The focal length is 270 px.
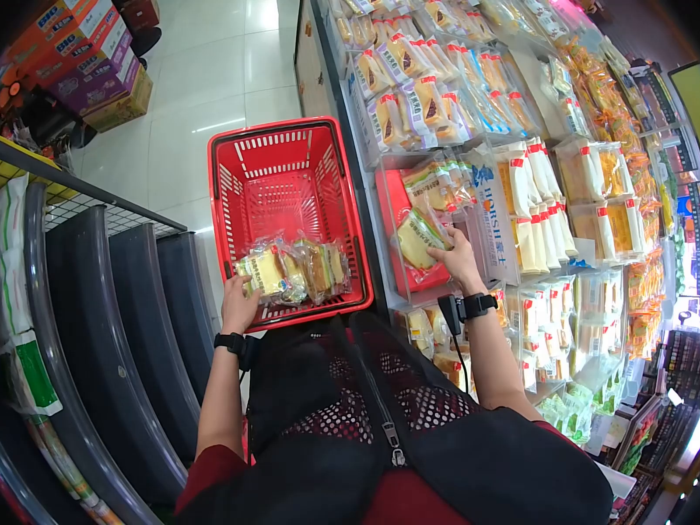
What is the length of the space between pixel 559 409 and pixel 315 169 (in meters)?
0.986

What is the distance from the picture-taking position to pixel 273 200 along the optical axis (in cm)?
83.1

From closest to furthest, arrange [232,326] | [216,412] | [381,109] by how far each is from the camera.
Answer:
[216,412], [232,326], [381,109]

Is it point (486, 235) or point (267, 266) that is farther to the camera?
point (267, 266)

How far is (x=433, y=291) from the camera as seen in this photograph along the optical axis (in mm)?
611

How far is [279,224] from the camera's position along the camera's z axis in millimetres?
827

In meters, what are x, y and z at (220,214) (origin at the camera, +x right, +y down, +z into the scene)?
(-0.296, -0.112, 0.560)

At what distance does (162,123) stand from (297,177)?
1190 millimetres

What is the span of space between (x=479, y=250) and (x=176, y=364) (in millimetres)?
1000

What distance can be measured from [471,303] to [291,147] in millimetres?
598

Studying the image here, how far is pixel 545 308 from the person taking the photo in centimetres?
45.0

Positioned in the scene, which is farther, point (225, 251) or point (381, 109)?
point (225, 251)

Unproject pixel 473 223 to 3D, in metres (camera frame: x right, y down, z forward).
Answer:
(0.278, -0.090, 0.560)

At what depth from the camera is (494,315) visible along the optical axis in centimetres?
37.6

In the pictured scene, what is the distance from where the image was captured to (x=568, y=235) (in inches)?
17.80

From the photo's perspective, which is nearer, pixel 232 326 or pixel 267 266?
pixel 232 326

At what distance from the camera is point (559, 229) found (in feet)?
1.456

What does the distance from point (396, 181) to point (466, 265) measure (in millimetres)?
265

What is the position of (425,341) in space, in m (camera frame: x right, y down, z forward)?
(0.147, 0.151, 0.492)

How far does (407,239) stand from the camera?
52.6 centimetres

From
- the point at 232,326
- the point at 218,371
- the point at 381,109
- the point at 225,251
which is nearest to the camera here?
the point at 218,371

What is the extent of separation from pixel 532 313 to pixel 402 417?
0.409m

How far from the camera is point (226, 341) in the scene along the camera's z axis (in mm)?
415
